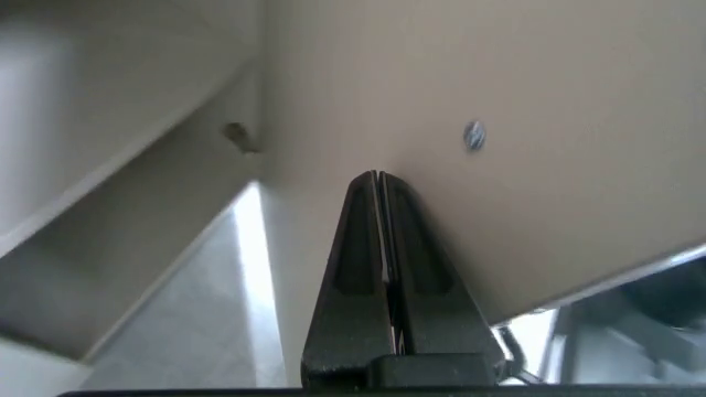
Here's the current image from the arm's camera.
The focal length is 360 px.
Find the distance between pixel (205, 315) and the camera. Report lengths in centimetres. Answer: 67 centimetres
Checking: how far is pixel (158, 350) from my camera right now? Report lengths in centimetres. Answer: 62 centimetres
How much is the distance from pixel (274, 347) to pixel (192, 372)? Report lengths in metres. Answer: 0.15 metres
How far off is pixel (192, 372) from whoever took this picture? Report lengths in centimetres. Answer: 62 centimetres
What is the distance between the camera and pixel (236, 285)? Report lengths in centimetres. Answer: 71 centimetres
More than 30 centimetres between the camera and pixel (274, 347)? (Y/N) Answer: Y
